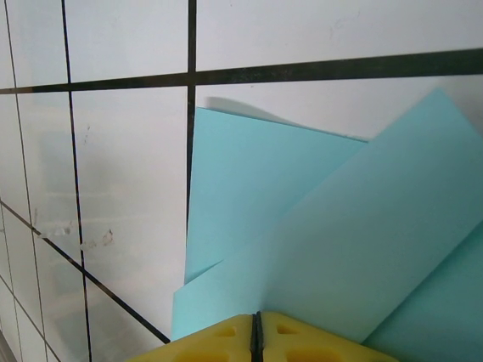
Q1. The paper at column 362, row 212: nearer than 0.7 inches to the end effector's fingertips?
A1. no

